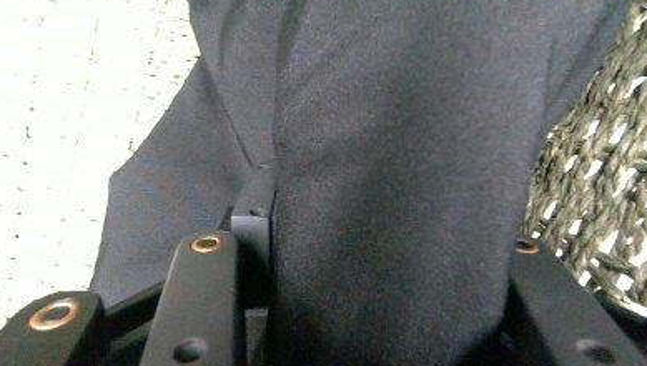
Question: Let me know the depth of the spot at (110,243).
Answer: Depth: 16.1 cm.

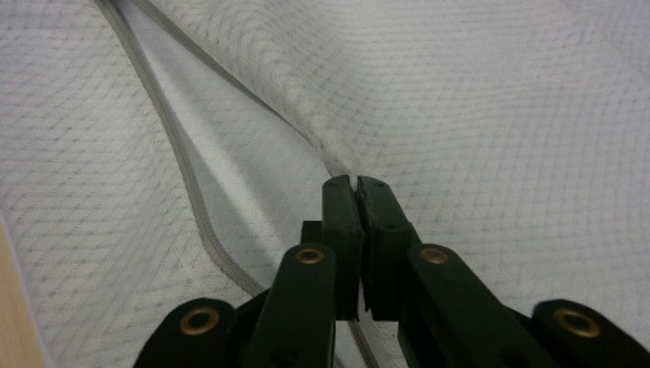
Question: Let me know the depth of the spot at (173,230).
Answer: Depth: 15.3 cm.

